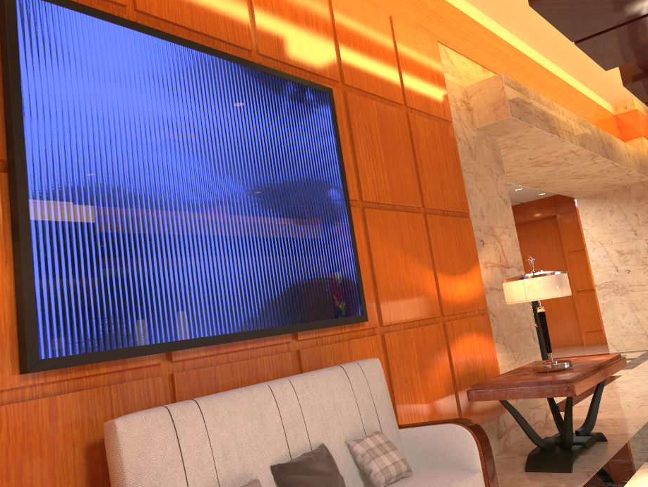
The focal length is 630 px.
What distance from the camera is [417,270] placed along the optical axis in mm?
4358

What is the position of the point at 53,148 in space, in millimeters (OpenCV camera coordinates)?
(-1015, -358, 2356)

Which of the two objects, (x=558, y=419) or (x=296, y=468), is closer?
(x=296, y=468)

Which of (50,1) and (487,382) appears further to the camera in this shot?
(487,382)

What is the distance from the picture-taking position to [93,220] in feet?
7.97

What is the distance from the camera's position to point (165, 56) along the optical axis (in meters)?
2.87

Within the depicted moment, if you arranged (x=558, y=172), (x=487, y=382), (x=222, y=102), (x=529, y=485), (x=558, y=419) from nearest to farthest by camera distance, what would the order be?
(x=222, y=102)
(x=529, y=485)
(x=487, y=382)
(x=558, y=419)
(x=558, y=172)

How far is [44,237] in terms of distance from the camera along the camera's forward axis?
227 cm

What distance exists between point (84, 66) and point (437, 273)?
2.88 metres

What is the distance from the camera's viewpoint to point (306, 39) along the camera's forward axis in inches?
152

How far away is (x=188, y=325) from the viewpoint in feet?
8.80

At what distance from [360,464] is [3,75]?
218cm

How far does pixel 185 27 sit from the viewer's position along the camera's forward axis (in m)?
3.09

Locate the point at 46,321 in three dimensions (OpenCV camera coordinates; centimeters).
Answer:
(-97, 27, 222)

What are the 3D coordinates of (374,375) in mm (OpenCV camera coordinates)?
(261, 680, 3257)

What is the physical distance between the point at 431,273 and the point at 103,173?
8.67ft

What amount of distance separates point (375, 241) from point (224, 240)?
1.34 meters

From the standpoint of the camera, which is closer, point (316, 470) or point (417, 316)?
point (316, 470)

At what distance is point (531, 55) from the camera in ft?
25.2

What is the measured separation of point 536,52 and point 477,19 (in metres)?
1.79

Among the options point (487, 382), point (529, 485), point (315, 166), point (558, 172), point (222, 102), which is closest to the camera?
point (222, 102)

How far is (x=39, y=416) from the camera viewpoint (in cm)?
219

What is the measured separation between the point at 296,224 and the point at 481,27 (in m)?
4.14
